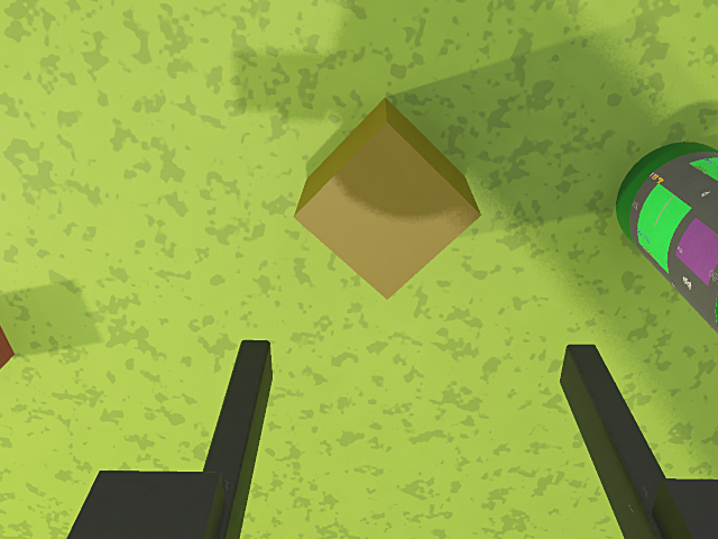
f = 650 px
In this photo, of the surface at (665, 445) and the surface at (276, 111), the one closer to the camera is the surface at (276, 111).
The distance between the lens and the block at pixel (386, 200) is 20.7 cm.
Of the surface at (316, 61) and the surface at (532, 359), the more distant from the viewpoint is the surface at (532, 359).
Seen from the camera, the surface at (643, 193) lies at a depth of 22.9 cm.
